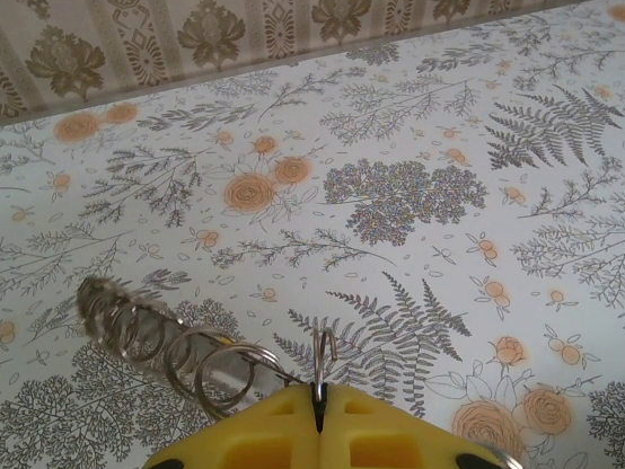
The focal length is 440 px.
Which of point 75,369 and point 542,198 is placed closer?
point 75,369

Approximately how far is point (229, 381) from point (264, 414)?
0.686ft

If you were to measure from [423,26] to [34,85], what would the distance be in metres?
0.43

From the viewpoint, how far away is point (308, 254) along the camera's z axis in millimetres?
322

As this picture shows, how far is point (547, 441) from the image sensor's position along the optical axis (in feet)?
0.81

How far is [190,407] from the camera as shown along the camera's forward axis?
0.26 metres

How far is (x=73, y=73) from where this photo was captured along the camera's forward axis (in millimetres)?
432

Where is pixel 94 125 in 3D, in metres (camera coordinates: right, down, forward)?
(-0.201, -0.100, 0.404)

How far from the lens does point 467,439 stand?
24.9cm

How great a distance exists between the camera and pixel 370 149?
0.39 metres

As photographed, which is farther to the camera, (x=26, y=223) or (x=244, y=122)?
(x=244, y=122)

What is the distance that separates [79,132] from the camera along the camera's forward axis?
399mm

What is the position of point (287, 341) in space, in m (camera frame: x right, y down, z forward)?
(-0.016, 0.069, 0.284)

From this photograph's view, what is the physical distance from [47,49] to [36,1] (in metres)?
0.04

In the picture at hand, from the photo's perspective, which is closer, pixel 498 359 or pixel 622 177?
pixel 498 359

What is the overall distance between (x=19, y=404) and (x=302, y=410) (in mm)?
262

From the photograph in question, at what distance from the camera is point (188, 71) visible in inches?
18.55
